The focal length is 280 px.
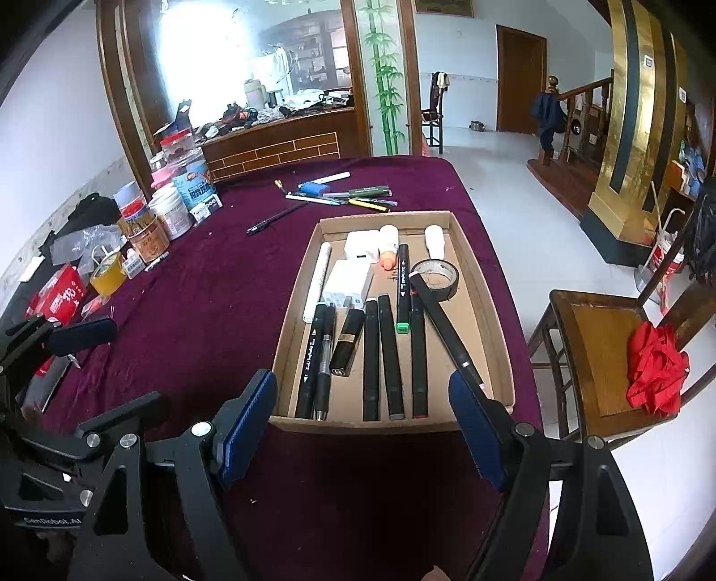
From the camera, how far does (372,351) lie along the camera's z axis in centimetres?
26.2

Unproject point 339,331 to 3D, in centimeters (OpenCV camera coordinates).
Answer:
(-2.1, 3.2, 30.1)

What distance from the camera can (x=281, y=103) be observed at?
1.064 metres

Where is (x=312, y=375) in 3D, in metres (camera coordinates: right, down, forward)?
(-0.044, 0.069, 0.253)

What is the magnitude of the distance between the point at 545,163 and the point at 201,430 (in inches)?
137.95

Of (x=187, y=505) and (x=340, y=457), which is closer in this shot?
(x=187, y=505)

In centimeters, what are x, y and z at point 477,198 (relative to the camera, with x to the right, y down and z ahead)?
(95.5, -84.4, 197.6)

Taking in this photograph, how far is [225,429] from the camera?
0.071 meters

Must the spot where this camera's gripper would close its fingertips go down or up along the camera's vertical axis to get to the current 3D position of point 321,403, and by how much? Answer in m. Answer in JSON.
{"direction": "down", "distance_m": 0.055}

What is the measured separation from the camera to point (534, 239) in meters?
1.565

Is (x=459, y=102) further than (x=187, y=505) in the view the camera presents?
Yes

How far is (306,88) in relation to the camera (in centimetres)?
103.5

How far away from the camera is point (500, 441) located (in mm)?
66

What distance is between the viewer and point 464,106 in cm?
340.2

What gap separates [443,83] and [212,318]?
3.172 m

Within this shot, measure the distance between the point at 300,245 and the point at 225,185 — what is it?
0.463 metres

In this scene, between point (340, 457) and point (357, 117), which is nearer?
point (340, 457)

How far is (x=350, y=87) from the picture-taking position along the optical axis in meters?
0.986

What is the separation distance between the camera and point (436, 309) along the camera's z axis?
272 millimetres

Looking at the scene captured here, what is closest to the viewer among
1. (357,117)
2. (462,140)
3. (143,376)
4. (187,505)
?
(187,505)

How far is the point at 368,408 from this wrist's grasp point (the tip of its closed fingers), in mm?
113

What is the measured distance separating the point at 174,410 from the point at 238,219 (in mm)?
421

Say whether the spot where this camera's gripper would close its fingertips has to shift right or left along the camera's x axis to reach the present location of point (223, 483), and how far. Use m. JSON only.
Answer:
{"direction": "left", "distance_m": 0.038}

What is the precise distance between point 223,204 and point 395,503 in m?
0.700

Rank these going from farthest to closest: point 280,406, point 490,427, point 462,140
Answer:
point 462,140 > point 280,406 > point 490,427

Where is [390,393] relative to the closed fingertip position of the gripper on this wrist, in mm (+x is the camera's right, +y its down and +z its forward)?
(26, 42, 99)

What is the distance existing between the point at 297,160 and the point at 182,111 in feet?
2.463
